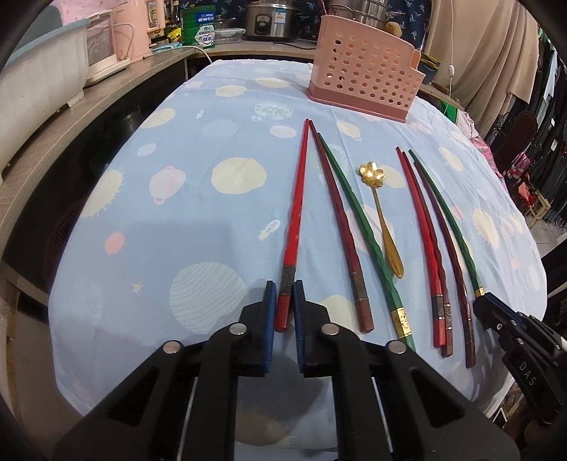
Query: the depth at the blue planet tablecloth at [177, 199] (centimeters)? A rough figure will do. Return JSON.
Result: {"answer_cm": 16}
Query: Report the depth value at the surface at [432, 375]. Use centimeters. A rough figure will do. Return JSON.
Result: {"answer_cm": 5}
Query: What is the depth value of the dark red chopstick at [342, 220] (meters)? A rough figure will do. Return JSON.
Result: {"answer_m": 0.16}
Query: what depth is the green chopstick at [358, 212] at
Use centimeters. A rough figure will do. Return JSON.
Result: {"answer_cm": 17}
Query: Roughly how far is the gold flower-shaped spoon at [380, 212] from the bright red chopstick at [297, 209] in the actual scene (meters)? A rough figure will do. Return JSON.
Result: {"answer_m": 0.07}
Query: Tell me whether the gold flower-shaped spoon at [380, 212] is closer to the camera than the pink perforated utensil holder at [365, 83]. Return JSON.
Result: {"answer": true}
